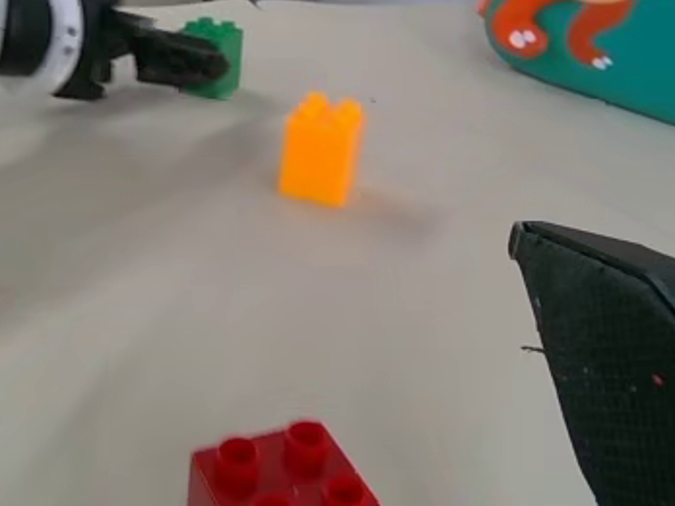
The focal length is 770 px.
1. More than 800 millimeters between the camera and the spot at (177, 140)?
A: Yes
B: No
B: No
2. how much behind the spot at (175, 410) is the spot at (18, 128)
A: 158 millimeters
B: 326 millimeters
A: 158 millimeters
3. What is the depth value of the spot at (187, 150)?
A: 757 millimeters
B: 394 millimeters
B: 394 millimeters
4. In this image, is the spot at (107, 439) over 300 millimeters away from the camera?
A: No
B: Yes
A: No
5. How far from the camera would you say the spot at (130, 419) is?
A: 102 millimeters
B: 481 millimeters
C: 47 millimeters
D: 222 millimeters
D: 222 millimeters
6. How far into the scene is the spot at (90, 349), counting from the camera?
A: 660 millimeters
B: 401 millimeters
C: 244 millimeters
C: 244 millimeters
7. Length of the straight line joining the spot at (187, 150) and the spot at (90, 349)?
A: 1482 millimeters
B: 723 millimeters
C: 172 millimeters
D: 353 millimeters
C: 172 millimeters
